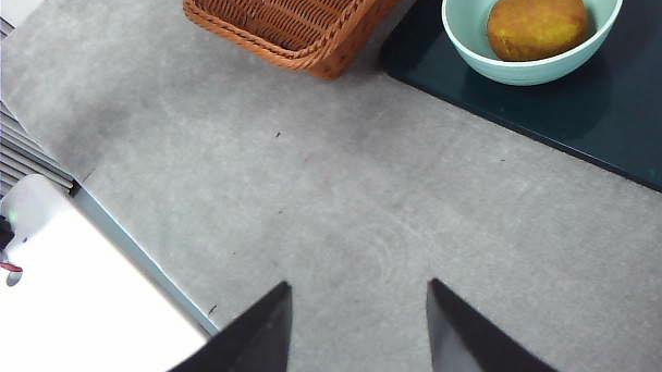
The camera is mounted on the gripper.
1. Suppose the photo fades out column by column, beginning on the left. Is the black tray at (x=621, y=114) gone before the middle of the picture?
No
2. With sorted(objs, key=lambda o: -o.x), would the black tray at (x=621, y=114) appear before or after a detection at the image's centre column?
Before
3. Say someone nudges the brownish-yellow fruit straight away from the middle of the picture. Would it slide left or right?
Right
